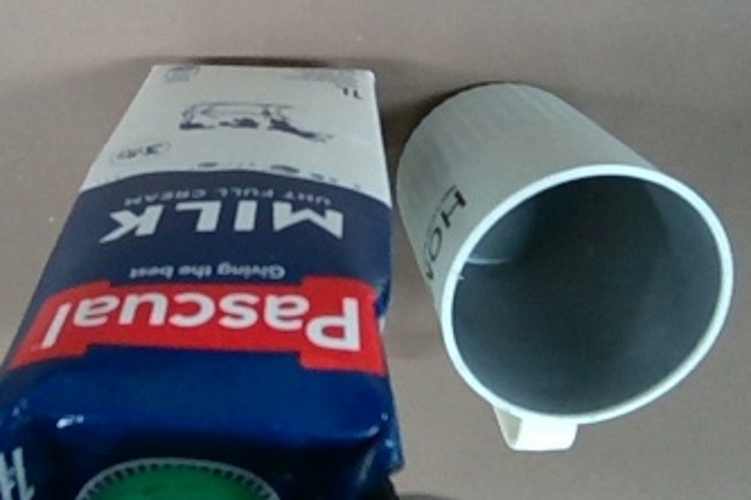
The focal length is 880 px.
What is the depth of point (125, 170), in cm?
20.1
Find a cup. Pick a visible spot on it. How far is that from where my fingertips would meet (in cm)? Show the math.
Where the fingertips would meet: at (198, 483), depth ≈ 16.4 cm
Cup: at (573, 262), depth ≈ 33.0 cm
Forward = object depth - fingertip depth = 33.0 - 16.4 = 16.6 cm
Right of the fingertips ≈ 13.2 cm
Down from the fingertips ≈ -2.1 cm
Distance = √(forward² + right² + down²) = √(16.6² + 13.2² + (-2.1)²) = 21.3 cm
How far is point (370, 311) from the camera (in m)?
0.146
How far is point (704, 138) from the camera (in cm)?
33.3
